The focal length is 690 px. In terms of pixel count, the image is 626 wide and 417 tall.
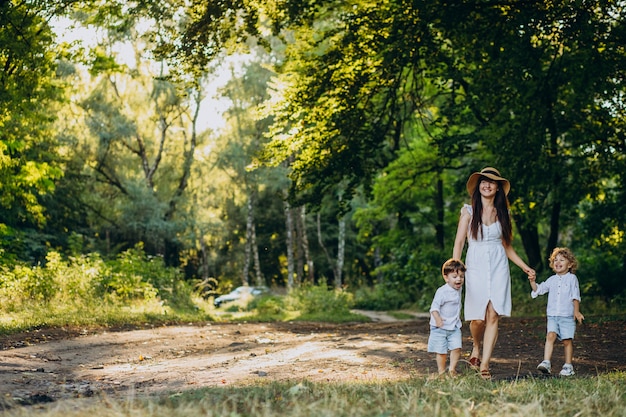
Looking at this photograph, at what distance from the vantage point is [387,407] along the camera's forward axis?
4.39 meters

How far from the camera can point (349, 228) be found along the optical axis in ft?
153

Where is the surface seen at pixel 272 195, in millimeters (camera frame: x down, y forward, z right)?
(-904, 47875, -2815)

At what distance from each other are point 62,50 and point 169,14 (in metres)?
4.01

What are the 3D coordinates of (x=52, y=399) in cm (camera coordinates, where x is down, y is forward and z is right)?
(159, 575, -217)

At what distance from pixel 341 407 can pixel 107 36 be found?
103 ft

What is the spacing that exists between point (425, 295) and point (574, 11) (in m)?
13.1

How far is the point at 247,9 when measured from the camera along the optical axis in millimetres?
12773

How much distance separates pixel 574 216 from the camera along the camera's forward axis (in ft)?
68.9

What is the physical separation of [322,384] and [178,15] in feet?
30.0

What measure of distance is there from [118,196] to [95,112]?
5.10 meters

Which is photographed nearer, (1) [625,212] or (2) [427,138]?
(1) [625,212]

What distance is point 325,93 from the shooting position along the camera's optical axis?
15.0 metres

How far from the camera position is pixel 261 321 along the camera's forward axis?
59.8ft

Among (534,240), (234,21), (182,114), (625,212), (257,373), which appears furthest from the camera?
(182,114)

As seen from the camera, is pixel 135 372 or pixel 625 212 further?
pixel 625 212

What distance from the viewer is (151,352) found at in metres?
10.5

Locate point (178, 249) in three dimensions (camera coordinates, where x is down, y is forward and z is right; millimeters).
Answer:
(2537, 42625, -8324)

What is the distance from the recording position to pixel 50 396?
5.96m

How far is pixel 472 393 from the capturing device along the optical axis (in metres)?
5.05

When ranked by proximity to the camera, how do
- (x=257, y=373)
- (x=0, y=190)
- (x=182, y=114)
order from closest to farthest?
(x=257, y=373)
(x=0, y=190)
(x=182, y=114)

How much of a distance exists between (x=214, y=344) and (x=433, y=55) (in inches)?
297

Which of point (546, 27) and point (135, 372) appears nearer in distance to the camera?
point (135, 372)
